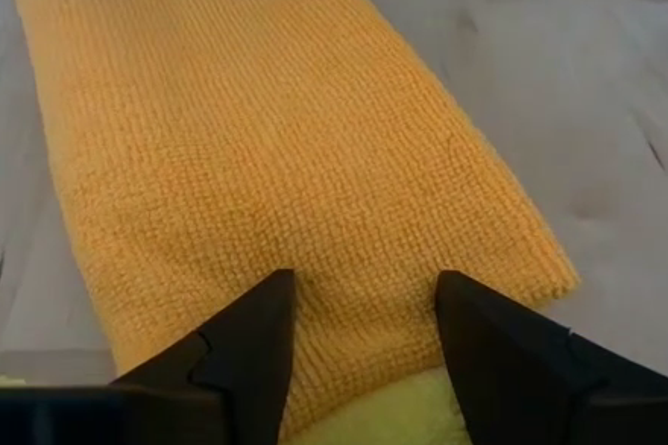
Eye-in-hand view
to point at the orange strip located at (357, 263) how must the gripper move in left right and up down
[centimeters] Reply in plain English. 0.4 centimeters to the left and 0.6 centimeters up, then it's aligned.
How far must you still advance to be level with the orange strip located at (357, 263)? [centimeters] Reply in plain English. Approx. 0.5 centimeters.
